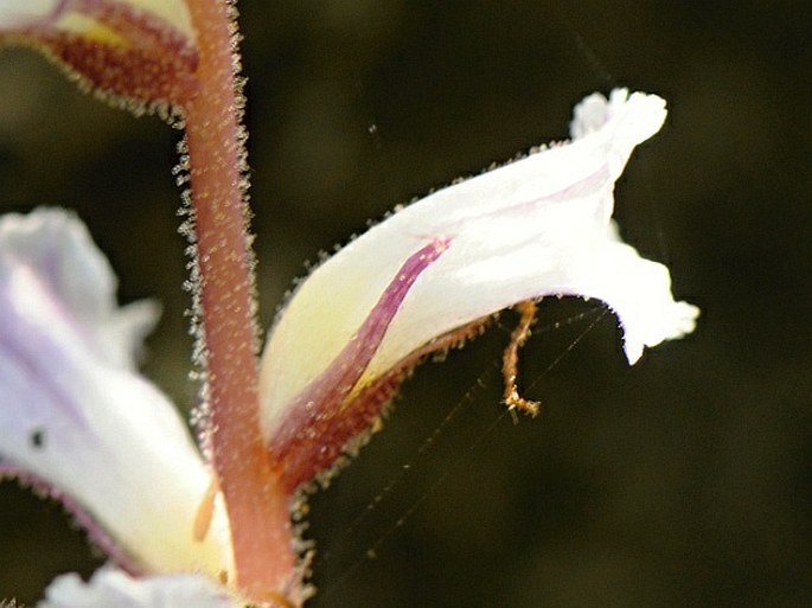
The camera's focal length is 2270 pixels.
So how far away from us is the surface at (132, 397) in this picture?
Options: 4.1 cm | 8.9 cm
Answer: 8.9 cm
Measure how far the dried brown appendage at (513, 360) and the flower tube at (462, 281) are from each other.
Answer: 0.4 cm
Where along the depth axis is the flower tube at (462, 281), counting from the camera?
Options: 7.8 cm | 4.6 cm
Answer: 7.8 cm
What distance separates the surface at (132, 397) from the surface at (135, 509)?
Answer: 0.6 cm
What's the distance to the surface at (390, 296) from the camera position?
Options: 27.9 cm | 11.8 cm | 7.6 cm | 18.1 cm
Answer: 7.6 cm
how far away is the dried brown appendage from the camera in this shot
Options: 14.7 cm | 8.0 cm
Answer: 8.0 cm
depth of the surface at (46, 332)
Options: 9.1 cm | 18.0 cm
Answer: 9.1 cm
